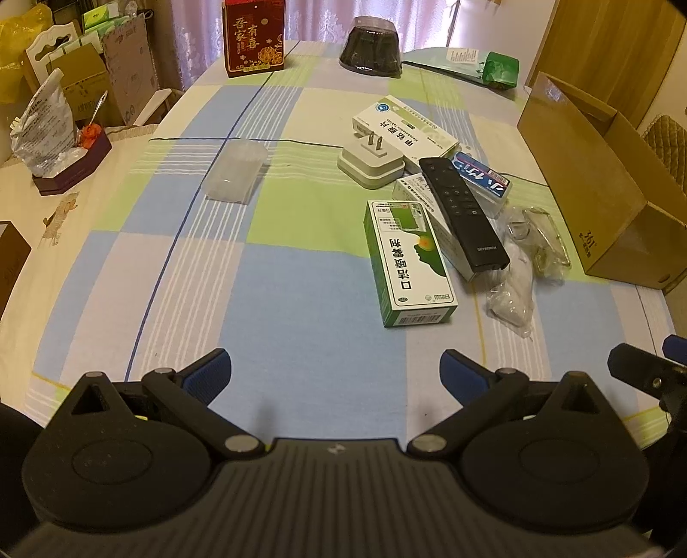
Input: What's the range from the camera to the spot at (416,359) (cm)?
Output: 24 cm
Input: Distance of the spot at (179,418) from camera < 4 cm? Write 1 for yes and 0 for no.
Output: 0
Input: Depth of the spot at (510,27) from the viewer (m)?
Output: 0.87 m
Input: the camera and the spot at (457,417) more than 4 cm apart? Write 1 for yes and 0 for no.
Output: 1
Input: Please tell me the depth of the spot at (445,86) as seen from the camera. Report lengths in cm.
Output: 53 cm
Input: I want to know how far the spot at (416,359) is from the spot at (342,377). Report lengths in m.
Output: 0.06 m
